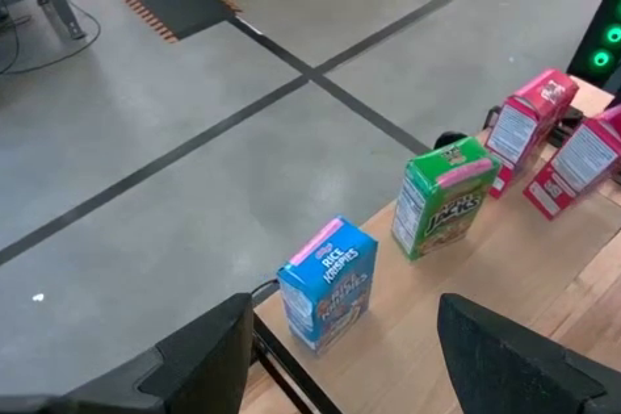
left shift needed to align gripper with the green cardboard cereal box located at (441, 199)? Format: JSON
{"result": false}
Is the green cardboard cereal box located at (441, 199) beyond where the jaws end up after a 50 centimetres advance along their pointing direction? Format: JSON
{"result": false}
